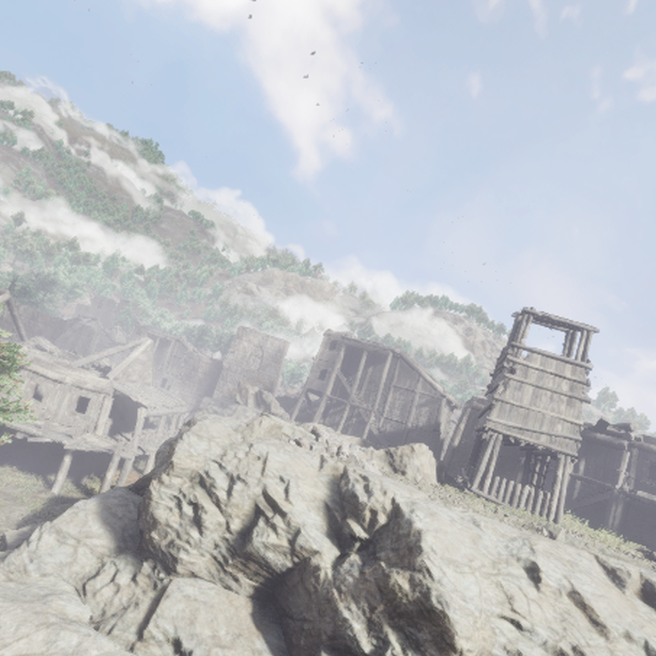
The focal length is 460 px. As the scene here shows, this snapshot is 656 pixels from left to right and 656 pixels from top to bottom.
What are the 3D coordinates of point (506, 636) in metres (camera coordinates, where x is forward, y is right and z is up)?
(9.40, 3.84, -6.67)

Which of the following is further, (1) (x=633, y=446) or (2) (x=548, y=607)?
(1) (x=633, y=446)

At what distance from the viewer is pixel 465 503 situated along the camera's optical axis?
49.4ft

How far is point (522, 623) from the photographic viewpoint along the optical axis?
9.67 metres

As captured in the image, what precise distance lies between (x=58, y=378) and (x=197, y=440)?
54.2ft

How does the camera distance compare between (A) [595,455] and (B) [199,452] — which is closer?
(B) [199,452]

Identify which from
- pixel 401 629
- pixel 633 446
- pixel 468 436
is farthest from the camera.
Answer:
pixel 468 436

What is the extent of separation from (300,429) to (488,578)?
8.74 m

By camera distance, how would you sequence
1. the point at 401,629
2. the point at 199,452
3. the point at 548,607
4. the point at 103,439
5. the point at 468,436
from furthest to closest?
the point at 468,436 → the point at 103,439 → the point at 199,452 → the point at 548,607 → the point at 401,629

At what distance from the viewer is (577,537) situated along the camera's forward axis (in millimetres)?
15063

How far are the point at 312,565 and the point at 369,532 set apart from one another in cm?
163

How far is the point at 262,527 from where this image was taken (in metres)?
12.1

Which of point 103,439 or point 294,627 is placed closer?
point 294,627

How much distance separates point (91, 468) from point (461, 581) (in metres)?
23.8

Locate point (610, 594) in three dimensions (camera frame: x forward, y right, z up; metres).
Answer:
(11.16, 7.29, -6.93)

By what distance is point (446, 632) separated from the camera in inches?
346

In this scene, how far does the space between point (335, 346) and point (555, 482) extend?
28.5 m

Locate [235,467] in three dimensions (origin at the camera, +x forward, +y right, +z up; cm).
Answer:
(1347, -264, -412)

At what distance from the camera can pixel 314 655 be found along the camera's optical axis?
10.2 metres

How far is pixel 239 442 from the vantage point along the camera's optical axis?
1456 centimetres

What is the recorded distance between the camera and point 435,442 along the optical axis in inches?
1466

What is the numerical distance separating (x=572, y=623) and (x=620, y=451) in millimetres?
15115

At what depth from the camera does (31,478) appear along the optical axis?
24.5 metres
